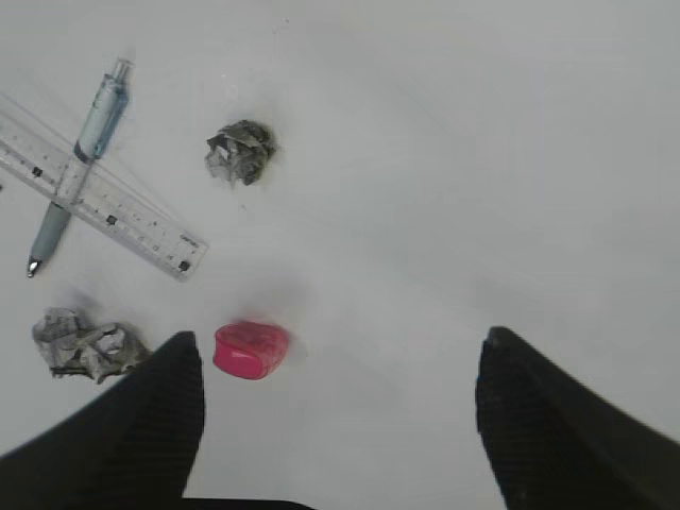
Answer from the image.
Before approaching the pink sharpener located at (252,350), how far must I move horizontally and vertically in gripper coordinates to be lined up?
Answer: 0.044 m to the left, 0.103 m down.
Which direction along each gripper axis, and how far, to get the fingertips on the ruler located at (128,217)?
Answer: 0.122 m to the left, 0.048 m down, 0.195 m forward.
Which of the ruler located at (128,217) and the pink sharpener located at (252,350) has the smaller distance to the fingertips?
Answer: The pink sharpener.
